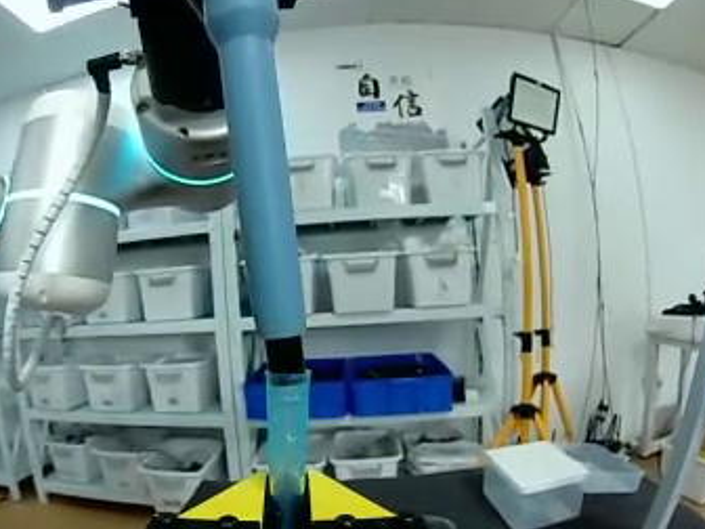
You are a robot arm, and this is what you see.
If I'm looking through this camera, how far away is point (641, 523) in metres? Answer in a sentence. Point (641, 523) is at a depth of 0.39 m.
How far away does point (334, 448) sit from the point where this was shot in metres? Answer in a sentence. The distance from the camera to point (334, 448) is 1.96 m.
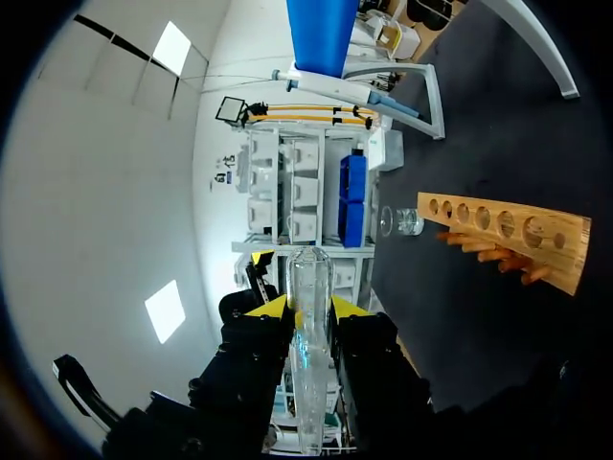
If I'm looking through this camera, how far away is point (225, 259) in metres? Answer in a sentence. Point (225, 259) is at a depth of 2.55 m.
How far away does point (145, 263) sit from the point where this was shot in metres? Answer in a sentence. The distance from the camera to point (145, 263) is 1.51 m.
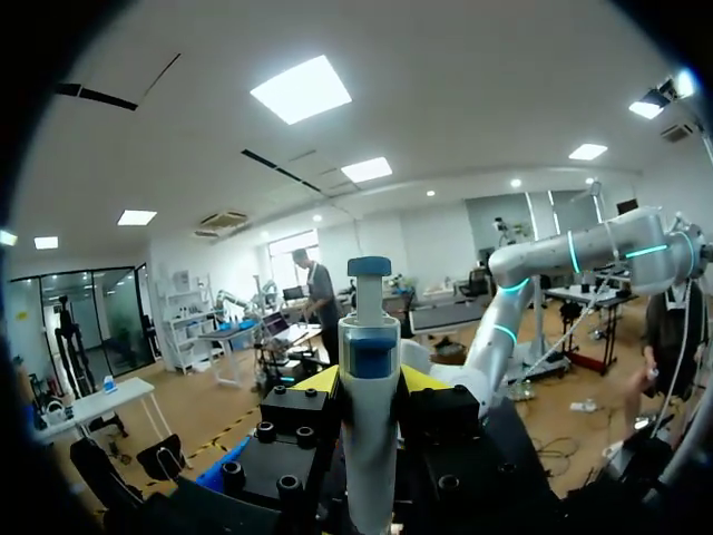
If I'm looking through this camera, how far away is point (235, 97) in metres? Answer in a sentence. Point (235, 97) is at a depth of 1.11 m.
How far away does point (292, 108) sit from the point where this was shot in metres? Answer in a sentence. The distance from the camera to point (292, 108) is 1.40 m.
